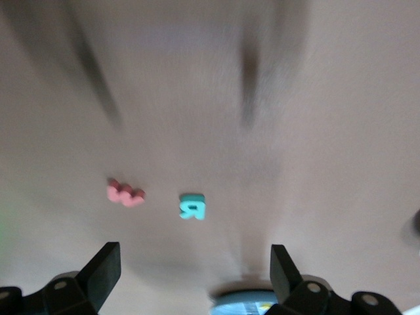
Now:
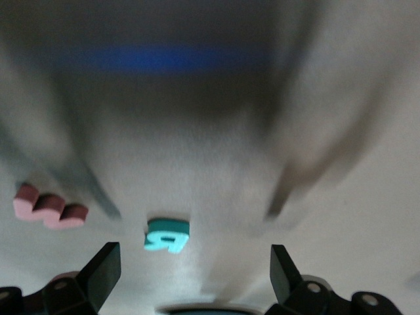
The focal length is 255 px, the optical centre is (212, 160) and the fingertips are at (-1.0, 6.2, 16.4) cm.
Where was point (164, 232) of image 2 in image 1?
[189, 202]
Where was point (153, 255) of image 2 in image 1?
[188, 223]
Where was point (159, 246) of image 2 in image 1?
[189, 214]
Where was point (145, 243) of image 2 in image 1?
[180, 212]
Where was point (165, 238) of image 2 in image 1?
[191, 207]
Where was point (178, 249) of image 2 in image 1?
[202, 216]
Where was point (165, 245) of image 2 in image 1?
[192, 212]
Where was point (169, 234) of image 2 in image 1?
[192, 203]
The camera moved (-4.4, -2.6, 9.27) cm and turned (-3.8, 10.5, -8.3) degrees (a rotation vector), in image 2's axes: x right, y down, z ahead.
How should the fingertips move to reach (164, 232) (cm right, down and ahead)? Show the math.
In image 1: (189, 202)
Lens distortion: small
With the camera's turn undone = (189, 202) rotated by (3.8, -10.5, 8.3) degrees = (136, 179)
Disparity in y = 179 - 232 = -53 px
Pixels from centre = 179 - 160 = 19 px
Depth = (focal length × move down - pixels from centre × move ahead) / disparity = (255 × (-2.6) - 19 × 9.27) / (-53) = (-663 - 176.13) / (-53) = -839.13 / (-53) = 15.8 cm
Right of the camera = (x - centre x) × depth / focal length = (164 - 212) × 15.8 / 255 = -3.0 cm
Down from the camera = (y - centre y) × depth / focal length = (232 - 160) × 15.8 / 255 = 4.5 cm
Offset = (right, down, depth) - fingertips = (-3.0, 4.5, 15.8) - (-1.0, 6.2, 16.4) = (-2.0, -1.7, -0.6) cm
Between the fingers? no
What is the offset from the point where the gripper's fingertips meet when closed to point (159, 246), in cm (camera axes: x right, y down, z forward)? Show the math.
In image 1: (189, 214)
Lens distortion: small
With the camera's turn undone = (189, 214) rotated by (3.8, -10.5, 8.3) degrees = (135, 191)
Disparity in y = 191 - 246 = -55 px
Pixels from centre = 191 - 160 = 31 px
Depth = (focal length × move down - pixels from centre × move ahead) / disparity = (255 × (-2.6) - 31 × 9.27) / (-55) = (-663 - 287.37) / (-55) = -950.37 / (-55) = 17.3 cm
Right of the camera = (x - centre x) × depth / focal length = (159 - 212) × 17.3 / 255 = -3.6 cm
Down from the camera = (y - centre y) × depth / focal length = (246 - 160) × 17.3 / 255 = 5.8 cm
Offset = (right, down, depth) - fingertips = (-3.6, 5.8, 17.3) - (-1.0, 6.2, 16.4) = (-2.6, -0.4, 0.9) cm
Between the fingers? maybe
